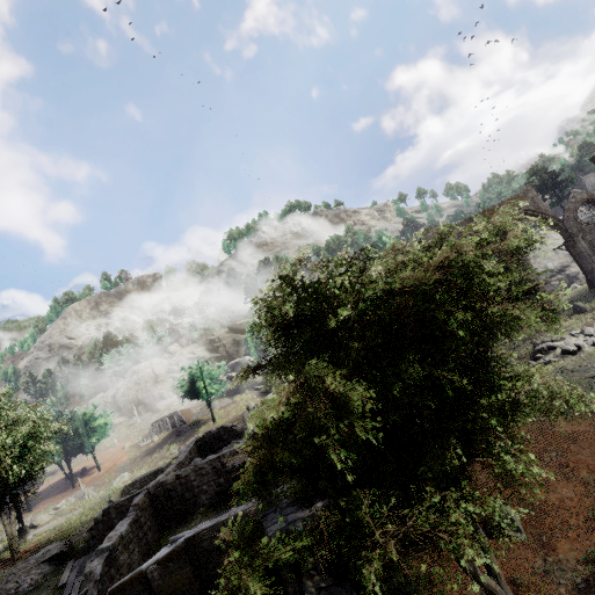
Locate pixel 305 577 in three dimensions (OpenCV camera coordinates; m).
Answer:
(0.10, 4.85, 6.69)

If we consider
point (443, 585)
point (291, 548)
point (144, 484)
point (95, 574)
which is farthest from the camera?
point (144, 484)

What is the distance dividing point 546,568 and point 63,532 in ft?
89.3

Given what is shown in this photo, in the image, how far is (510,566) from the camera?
1113 centimetres

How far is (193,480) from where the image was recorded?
2156 centimetres

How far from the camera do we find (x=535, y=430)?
16.5 meters

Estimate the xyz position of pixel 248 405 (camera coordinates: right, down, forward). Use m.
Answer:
(-6.61, 14.01, 48.80)

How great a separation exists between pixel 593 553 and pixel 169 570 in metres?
12.0

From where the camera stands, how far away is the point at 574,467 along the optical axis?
44.8ft

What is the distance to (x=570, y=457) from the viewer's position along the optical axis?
1423 centimetres

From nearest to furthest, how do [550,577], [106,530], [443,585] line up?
[550,577] < [443,585] < [106,530]

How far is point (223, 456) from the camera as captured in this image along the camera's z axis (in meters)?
21.7

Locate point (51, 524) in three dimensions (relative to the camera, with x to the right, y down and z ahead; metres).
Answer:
(-21.30, 19.52, 31.65)

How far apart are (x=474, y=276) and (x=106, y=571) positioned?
18.1 m

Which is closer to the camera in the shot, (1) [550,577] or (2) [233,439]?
(1) [550,577]

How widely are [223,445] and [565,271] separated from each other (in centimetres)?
3875

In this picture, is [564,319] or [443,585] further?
[564,319]

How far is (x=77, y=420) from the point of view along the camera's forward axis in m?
51.5

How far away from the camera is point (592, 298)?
29.4 meters

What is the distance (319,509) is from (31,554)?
2578cm

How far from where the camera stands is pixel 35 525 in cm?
3789

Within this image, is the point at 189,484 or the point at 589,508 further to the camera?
the point at 189,484

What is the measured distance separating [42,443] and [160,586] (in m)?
21.4
